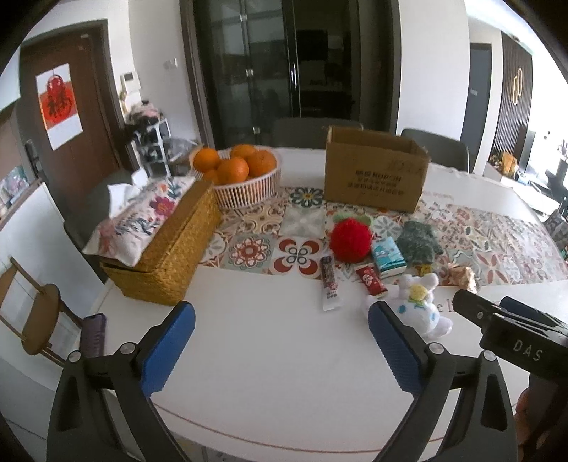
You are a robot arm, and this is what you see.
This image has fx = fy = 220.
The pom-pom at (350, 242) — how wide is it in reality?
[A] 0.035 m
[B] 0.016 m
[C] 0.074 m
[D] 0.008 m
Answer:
C
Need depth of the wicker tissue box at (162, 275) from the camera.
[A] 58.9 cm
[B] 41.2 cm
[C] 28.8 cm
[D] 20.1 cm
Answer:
C
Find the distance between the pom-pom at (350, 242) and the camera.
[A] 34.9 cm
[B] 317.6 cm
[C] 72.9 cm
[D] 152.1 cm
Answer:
A
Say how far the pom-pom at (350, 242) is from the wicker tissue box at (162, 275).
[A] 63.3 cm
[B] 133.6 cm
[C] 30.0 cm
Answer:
C
